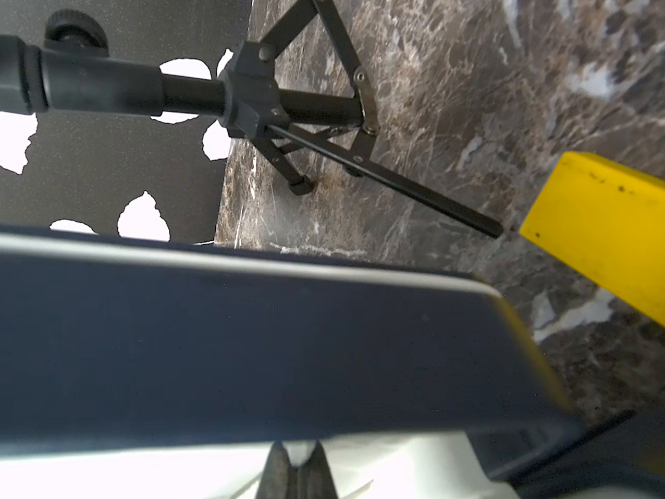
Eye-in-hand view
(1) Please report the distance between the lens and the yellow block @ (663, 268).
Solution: about 10.4 centimeters
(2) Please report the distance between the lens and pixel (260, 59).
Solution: about 15.1 centimeters
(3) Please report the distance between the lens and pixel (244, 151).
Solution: about 40.2 centimeters
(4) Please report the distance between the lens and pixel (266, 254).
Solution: about 6.4 centimeters
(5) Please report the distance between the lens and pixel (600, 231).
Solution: about 11.4 centimeters
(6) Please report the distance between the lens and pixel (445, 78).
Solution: about 17.0 centimeters
